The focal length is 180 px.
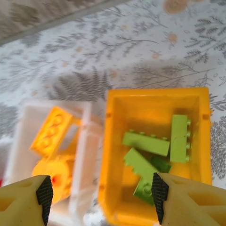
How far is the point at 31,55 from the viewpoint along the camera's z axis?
1.309 feet

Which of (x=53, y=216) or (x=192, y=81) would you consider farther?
(x=192, y=81)

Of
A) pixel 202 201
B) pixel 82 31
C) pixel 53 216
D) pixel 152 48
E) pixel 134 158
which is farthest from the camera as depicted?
pixel 82 31

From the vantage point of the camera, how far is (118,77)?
331 mm

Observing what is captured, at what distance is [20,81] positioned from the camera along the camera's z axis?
39.1 cm

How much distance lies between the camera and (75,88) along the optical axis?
0.349 meters

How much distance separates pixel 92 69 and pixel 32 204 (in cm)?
30.6

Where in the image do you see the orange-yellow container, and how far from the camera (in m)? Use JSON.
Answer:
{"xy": [157, 94], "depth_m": 0.227}

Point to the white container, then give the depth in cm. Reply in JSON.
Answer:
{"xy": [83, 158], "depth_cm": 23.3}

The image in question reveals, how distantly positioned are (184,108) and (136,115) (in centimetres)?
7.3

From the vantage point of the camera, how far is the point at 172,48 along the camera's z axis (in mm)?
317

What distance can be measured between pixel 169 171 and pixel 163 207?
0.666 feet

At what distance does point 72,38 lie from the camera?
0.379 metres

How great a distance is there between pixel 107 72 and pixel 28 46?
21.3cm

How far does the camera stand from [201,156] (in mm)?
200

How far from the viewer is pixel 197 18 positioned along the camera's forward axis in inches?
12.50

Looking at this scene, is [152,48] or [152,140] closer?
[152,140]

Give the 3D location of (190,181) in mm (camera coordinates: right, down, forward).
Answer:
(33, 29, 80)

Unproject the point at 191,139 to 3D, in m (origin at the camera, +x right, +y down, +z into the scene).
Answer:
(0.102, 0.035, 0.246)
